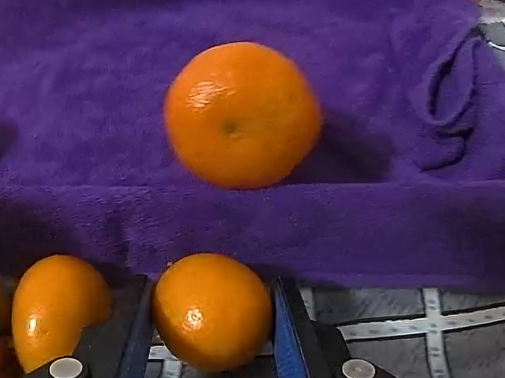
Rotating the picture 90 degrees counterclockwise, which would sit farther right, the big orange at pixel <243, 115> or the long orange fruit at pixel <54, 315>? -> The long orange fruit
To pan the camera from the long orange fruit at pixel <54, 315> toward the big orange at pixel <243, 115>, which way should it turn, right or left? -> Right
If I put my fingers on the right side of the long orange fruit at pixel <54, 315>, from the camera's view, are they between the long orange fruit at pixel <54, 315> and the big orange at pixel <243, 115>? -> Yes
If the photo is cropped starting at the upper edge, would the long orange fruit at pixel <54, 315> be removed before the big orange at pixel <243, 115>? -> No
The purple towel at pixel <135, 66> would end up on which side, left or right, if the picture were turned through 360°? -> Left
